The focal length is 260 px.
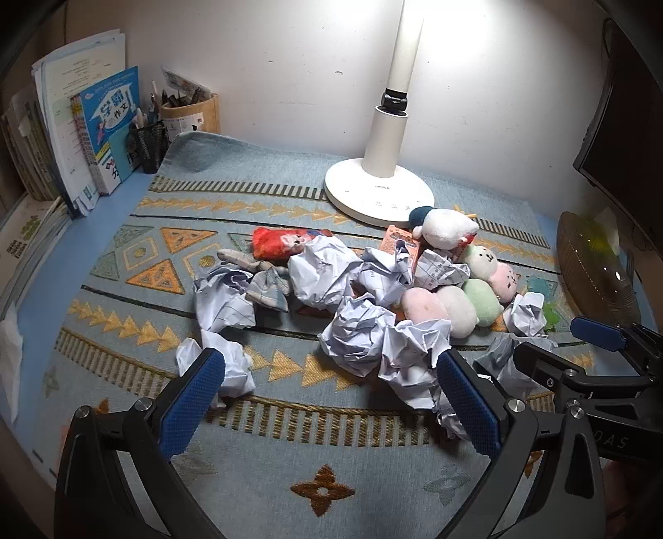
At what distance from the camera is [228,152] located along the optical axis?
0.358 meters

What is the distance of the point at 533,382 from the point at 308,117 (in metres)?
0.442

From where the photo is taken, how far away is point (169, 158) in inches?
12.24

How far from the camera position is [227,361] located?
0.153m

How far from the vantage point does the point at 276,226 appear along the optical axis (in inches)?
11.26

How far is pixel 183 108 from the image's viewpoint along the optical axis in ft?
0.860

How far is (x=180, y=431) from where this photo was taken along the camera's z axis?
6.2cm

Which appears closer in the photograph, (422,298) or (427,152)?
(422,298)

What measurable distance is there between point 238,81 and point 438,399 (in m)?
0.478

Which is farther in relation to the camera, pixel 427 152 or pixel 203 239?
pixel 427 152

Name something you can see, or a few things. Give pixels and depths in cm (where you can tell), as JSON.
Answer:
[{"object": "red snack packet", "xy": [278, 243], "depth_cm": 22.4}, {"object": "orange carton", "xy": [391, 239]}]

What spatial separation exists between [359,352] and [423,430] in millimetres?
87

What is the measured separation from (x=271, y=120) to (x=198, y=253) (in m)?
0.257

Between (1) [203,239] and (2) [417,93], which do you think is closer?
(1) [203,239]

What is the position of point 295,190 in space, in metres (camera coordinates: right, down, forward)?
(-0.046, -0.119, 0.333)

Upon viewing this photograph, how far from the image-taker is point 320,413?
172mm

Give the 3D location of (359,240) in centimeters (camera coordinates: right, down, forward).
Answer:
(3.4, -4.2, 28.5)

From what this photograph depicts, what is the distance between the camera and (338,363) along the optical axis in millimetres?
189
